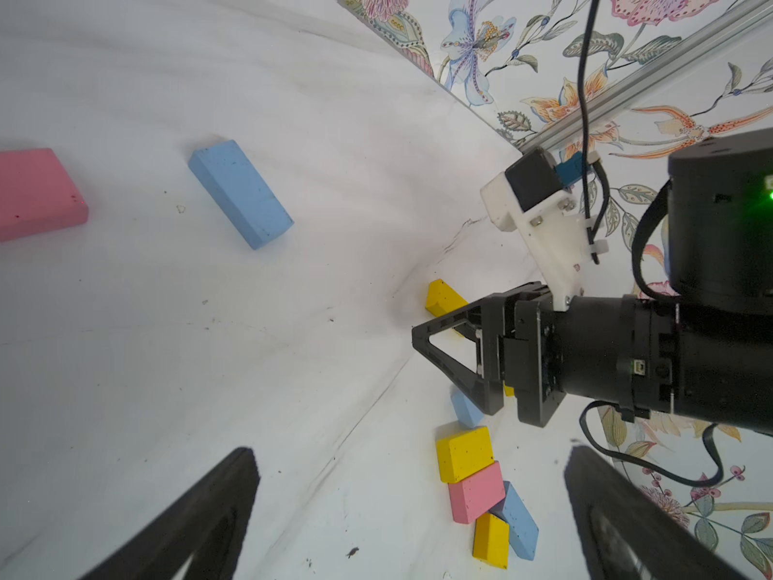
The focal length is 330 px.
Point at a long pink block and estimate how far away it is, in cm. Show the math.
Pixel: (477, 492)
Edge pixels: (469, 476), (486, 511)
Span in pixels = sqrt((486 - 469)^2 + (511 - 476)^2) = 39 px
Physical span ≈ 3.2 cm
Distance = focal length * physical span / span in pixels = 330 * 3.2 / 39 = 27.1 cm
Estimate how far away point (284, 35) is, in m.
0.29
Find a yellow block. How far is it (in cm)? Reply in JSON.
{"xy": [464, 452], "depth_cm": 27.2}
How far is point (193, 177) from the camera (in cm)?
19.6
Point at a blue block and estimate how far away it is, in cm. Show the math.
Pixel: (232, 182)
Edge pixels: (219, 206), (260, 176)
Span in pixels = sqrt((260 - 219)^2 + (206 - 176)^2) = 51 px
Physical span ≈ 3.0 cm
Distance = focal length * physical span / span in pixels = 330 * 3.0 / 51 = 19.4 cm
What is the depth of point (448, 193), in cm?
41.4
